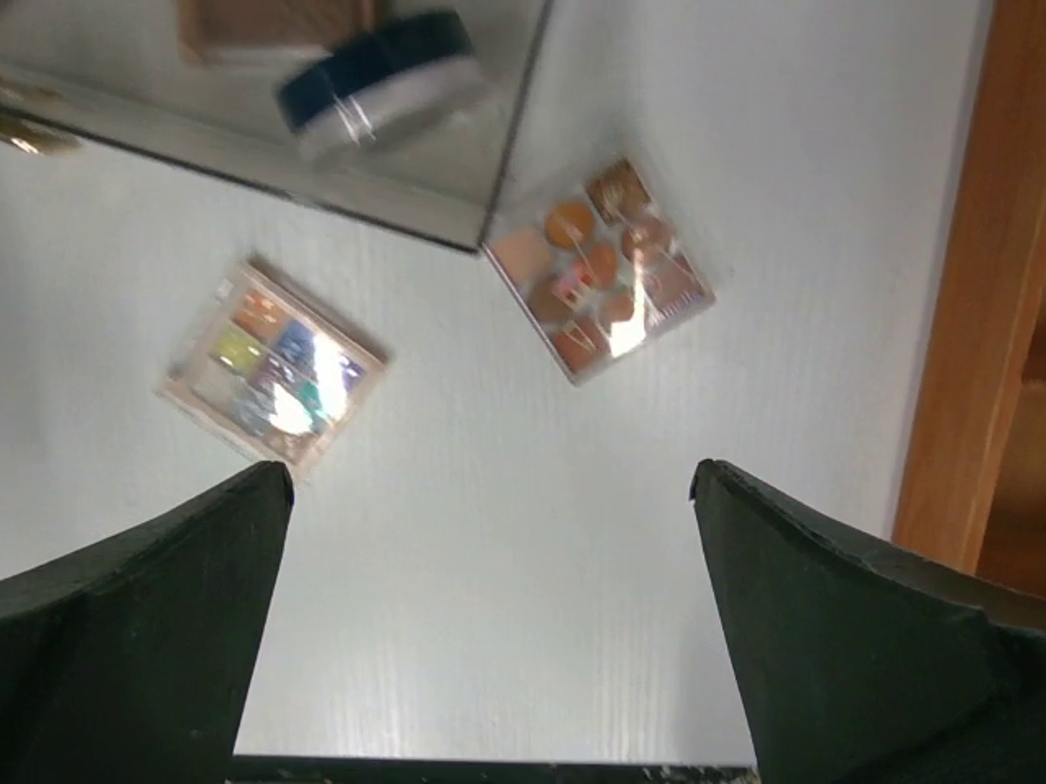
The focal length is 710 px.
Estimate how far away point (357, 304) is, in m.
0.286
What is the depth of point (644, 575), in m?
0.321
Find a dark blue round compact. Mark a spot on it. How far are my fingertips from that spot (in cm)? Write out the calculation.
Where the fingertips would meet: at (489, 474), depth ≈ 15.0 cm
Dark blue round compact: at (379, 80), depth ≈ 19.4 cm
Forward = object depth − fingertip depth = 19.4 − 15.0 = 4.4 cm
Right of the fingertips ≈ -3.1 cm
Down from the fingertips ≈ -10.3 cm
Straight-line distance = √(forward² + right² + down²) = √(4.4² + (-3.1)² + (-10.3)²) = 11.6 cm
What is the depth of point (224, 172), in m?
0.271
